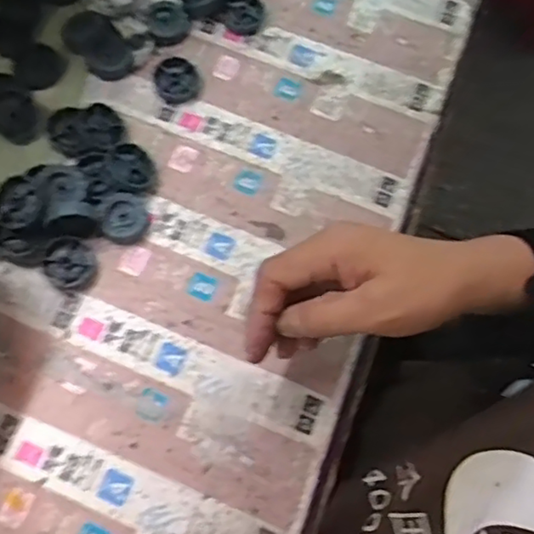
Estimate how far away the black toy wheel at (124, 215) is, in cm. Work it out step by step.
Endpoints: (124, 192), (124, 245)
Physical size ≈ 4.0 cm
Apparent size = 245 - 192 = 53 px
Focal length ≈ 630 px
Depth = focal length · physical size / apparent size = 630 · 4.0 / 53 = 47.5 cm
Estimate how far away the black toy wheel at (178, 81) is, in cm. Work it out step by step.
Endpoints: (153, 80), (202, 80)
Physical size ≈ 4.1 cm
Apparent size = 202 - 153 = 49 px
Depth = focal length · physical size / apparent size = 630 · 4.1 / 49 = 52.7 cm
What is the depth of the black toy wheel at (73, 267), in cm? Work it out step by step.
Endpoints: (42, 265), (98, 265)
Physical size ≈ 4.2 cm
Apparent size = 98 - 42 = 56 px
Depth = focal length · physical size / apparent size = 630 · 4.2 / 56 = 47.2 cm
